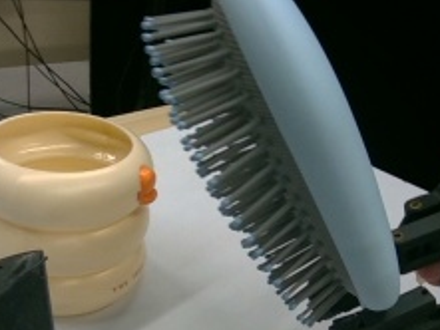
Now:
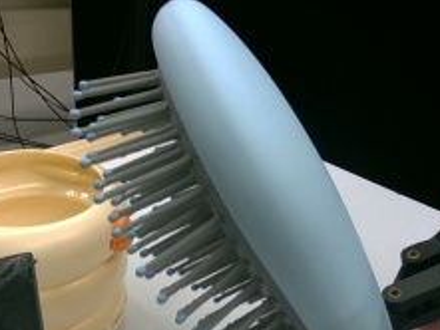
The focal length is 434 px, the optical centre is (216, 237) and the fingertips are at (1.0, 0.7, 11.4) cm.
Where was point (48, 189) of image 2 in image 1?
[79, 151]
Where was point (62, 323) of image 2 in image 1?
[89, 268]
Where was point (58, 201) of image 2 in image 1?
[88, 161]
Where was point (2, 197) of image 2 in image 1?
[38, 155]
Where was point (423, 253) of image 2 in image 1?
[424, 203]
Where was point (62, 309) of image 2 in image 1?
[90, 255]
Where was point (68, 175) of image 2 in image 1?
[98, 139]
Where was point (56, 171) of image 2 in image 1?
[87, 135]
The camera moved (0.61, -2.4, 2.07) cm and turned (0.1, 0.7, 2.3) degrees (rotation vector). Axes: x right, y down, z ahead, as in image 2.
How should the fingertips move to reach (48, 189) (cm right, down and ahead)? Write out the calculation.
Match in image 1: (79, 151)
Lens distortion: small
Corrected for the turn = (79, 151) rotated by (-0.1, -0.7, -2.3) degrees = (70, 157)
Disparity in y = 157 − 189 = -32 px
Pixels from centre = 157 − 237 = -80 px
Depth = (focal length × move down − pixels from centre × move ahead) ÷ disparity = (434 × (-2.4) − (-80) × 2.07) ÷ (-32) = (-1041.6 − (-165.6)) ÷ (-32) = -876 ÷ (-32) = 27.4 cm
Right of the camera = (x − centre x) × depth ÷ focal length = (48 − 216) × 27.4 ÷ 434 = -10.6 cm
Down from the camera = (y − centre y) × depth ÷ focal length = (189 − 237) × 27.4 ÷ 434 = -3.0 cm
Offset = (right, down, depth) − fingertips = (-10.6, -3.0, 27.4) − (1.0, 0.7, 11.4) = (-11.6, -3.7, 16.0) cm
Would closing now pinch that exact spot? no
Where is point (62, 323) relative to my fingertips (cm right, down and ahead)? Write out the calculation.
Match in image 1: (89, 268)
Lens distortion: small
Corrected for the turn = (89, 268) rotated by (-0.1, -0.7, -2.3) degrees = (85, 274)
Disparity in y = 274 − 323 = -49 px
Pixels from centre = 274 − 237 = 37 px
Depth = (focal length × move down − pixels from centre × move ahead) ÷ disparity = (434 × (-2.4) − 37 × 2.07) ÷ (-49) = (-1041.6 − 76.59) ÷ (-49) = -1118.19 ÷ (-49) = 22.8 cm
Right of the camera = (x − centre x) × depth ÷ focal length = (62 − 216) × 22.8 ÷ 434 = -8.1 cm
Down from the camera = (y − centre y) × depth ÷ focal length = (323 − 237) × 22.8 ÷ 434 = 4.5 cm
Offset = (right, down, depth) − fingertips = (-8.1, 4.5, 22.8) − (1.0, 0.7, 11.4) = (-9.1, 3.8, 11.4) cm
Would closing now pinch that exact spot? no
